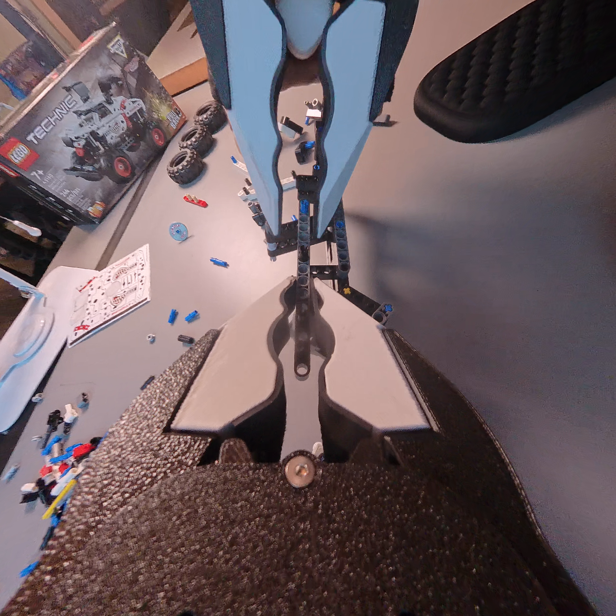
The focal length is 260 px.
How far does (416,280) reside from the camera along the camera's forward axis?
20.0 cm

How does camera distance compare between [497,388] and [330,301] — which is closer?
[330,301]

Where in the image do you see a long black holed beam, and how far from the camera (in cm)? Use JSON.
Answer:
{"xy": [302, 333], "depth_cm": 12.5}

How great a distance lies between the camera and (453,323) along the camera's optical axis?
0.178m

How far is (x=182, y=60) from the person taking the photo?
56.0 cm

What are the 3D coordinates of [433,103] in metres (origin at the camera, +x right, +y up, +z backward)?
(0.121, 0.197, -0.249)

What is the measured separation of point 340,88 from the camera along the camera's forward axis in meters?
0.120

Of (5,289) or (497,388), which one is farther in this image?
(5,289)

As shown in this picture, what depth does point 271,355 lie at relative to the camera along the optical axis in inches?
3.37

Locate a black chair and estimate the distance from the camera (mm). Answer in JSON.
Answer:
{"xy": [516, 66], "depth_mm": 225}

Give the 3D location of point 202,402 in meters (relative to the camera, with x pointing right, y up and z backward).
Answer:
(-0.028, -0.026, -0.070)

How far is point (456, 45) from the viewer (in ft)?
0.981

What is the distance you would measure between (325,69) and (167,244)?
306 mm

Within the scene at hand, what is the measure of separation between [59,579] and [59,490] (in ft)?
0.946

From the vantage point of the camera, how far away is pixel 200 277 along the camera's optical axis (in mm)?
298

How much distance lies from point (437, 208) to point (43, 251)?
2077 mm

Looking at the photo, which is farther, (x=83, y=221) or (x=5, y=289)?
(x=5, y=289)

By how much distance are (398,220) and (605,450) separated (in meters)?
0.191

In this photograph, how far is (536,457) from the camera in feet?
0.446
